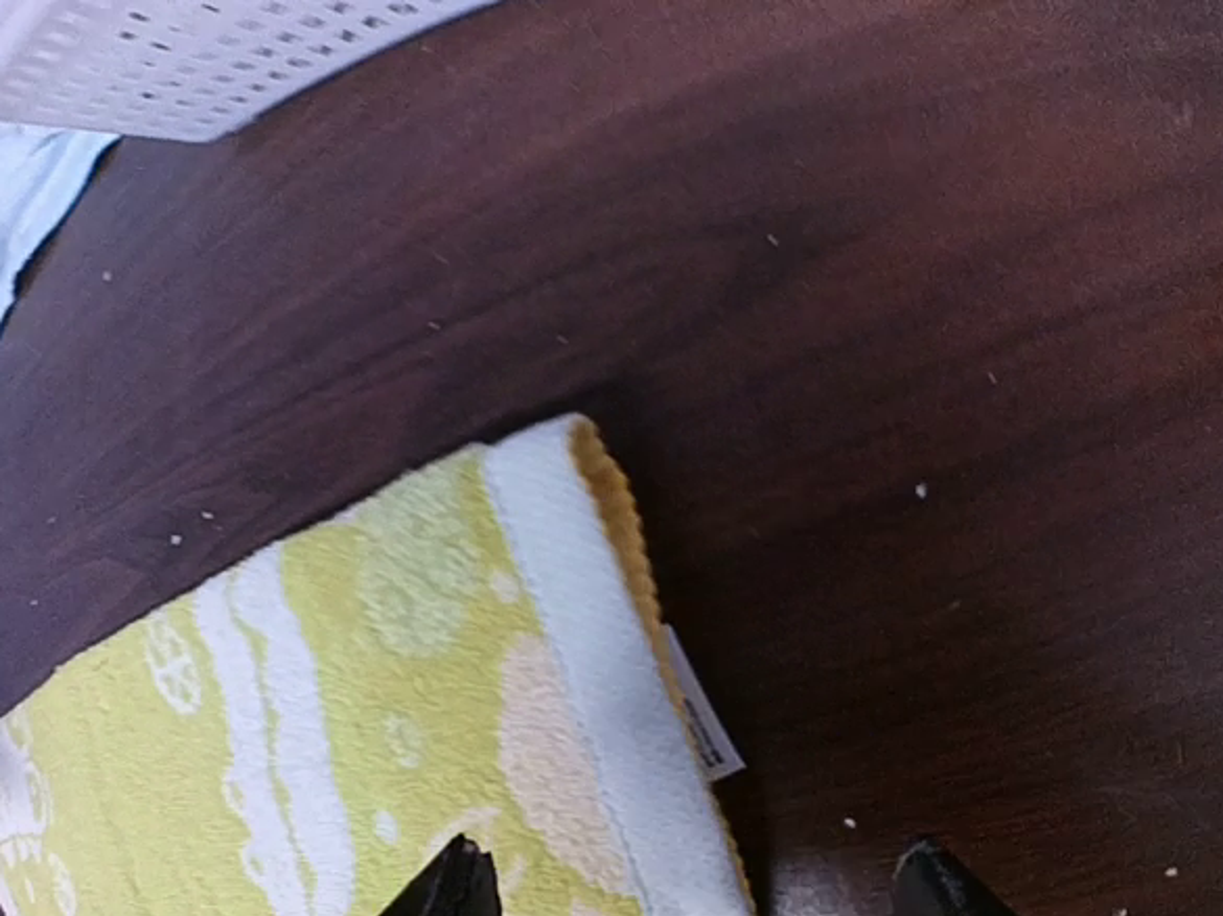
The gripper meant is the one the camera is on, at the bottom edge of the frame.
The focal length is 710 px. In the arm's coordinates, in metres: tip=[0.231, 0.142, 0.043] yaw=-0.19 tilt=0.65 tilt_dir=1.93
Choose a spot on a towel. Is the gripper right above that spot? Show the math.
Towel: pixel (429, 668)
Going straight down, the gripper lands at: (736, 833)
Gap right in the image ≈ -0.063 m
Gap up in the image ≈ 0.027 m
Image right, in the arm's axes = (cos(yaw), sin(yaw)) = (cos(-0.19), sin(-0.19)) = (0.982, -0.189)
Image up, in the arm's axes = (-sin(yaw), cos(yaw)) = (0.189, 0.982)
Move = gap right × image right + gap up × image up = -0.063 × (0.982, -0.189) + 0.027 × (0.189, 0.982) = (-0.057, 0.038) m
New position = tip + move = (0.231, 0.142) + (-0.057, 0.038) = (0.174, 0.180) m
Distance to move = √((-0.057)² + 0.038²) = 0.069 m
Lined up (within 0.02 m)? 0.069 ≥ 0.02, so no
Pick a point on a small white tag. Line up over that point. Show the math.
Small white tag: pixel (718, 753)
Going straight down, the gripper lands at: (736, 833)
Gap right in the image ≈ -0.006 m
Gap up in the image ≈ 0.012 m
Image right, in the arm's axes = (cos(yaw), sin(yaw)) = (cos(-0.19), sin(-0.19)) = (0.982, -0.189)
Image up, in the arm's axes = (-sin(yaw), cos(yaw)) = (0.189, 0.982)
Move = gap right × image right + gap up × image up = -0.006 × (0.982, -0.189) + 0.012 × (0.189, 0.982) = (-0.004, 0.013) m
New position = tip + move = (0.231, 0.142) + (-0.004, 0.013) = (0.227, 0.155) m
Distance to move = √((-0.004)² + 0.013²) = 0.014 m
Lined up already (within 0.02 m)? 0.014 < 0.02, so yes
